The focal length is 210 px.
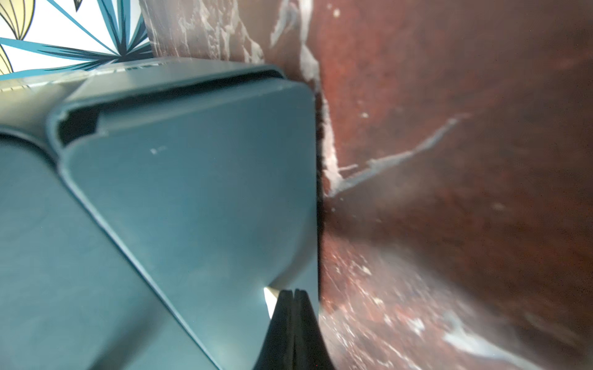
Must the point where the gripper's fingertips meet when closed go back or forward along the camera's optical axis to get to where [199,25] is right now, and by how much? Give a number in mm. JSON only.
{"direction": "forward", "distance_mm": 56}

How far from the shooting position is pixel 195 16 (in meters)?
0.151

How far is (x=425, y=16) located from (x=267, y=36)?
6.7 cm

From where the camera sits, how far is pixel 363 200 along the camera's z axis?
0.083 metres

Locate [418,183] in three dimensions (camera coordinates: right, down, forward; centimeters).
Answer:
(3.7, 0.0, 6.1)

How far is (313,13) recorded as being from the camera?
0.068m

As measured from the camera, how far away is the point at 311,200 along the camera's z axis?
100 millimetres

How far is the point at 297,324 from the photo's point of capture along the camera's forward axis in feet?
0.241

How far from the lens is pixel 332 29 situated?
6.5cm

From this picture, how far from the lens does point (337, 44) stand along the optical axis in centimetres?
6.5

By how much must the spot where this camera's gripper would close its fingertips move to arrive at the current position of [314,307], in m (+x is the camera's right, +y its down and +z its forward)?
(0.017, 0.038, 0.063)

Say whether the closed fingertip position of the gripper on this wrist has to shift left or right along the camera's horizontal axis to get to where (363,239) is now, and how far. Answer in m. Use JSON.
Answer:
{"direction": "right", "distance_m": 0.031}

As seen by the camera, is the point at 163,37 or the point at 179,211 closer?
the point at 179,211

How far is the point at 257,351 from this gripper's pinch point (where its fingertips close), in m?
0.059

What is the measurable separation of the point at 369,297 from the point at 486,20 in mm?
106

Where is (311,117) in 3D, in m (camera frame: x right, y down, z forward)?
(0.008, -0.023, 0.079)

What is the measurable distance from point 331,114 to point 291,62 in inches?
1.10

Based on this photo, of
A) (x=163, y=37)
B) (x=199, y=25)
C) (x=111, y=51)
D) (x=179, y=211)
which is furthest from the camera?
(x=111, y=51)

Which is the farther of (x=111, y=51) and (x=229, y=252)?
(x=111, y=51)

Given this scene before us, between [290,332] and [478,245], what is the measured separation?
0.061 metres

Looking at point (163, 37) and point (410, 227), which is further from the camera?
point (163, 37)

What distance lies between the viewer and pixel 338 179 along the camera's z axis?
90 millimetres

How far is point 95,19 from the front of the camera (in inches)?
13.11

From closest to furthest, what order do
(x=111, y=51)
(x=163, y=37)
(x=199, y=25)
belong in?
(x=199, y=25) → (x=163, y=37) → (x=111, y=51)

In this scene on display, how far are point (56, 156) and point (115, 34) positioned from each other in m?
0.467

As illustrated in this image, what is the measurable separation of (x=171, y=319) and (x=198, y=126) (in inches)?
2.93

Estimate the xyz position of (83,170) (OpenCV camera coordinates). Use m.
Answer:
(-0.046, -0.002, 0.046)
